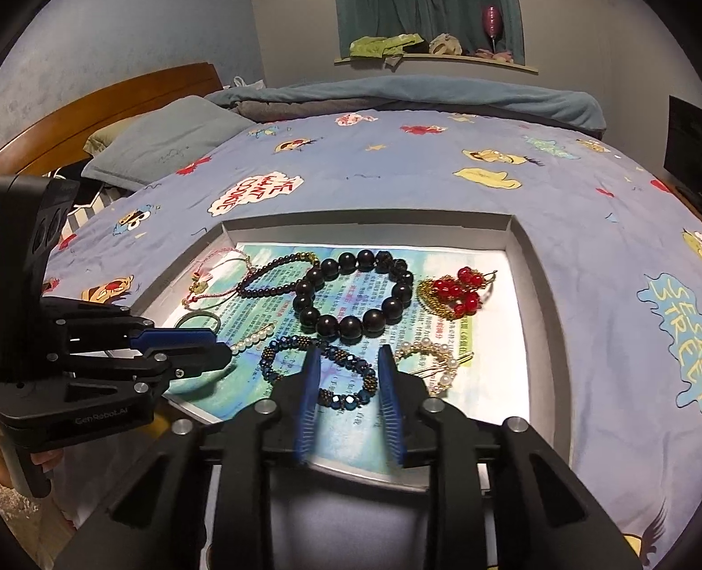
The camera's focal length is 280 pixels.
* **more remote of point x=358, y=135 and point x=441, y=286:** Point x=358, y=135
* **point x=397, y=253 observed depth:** 22.4 centimetres
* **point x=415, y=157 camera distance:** 43.9 centimetres
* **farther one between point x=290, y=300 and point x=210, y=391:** Point x=290, y=300
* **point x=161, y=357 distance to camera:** 10.8 centimetres
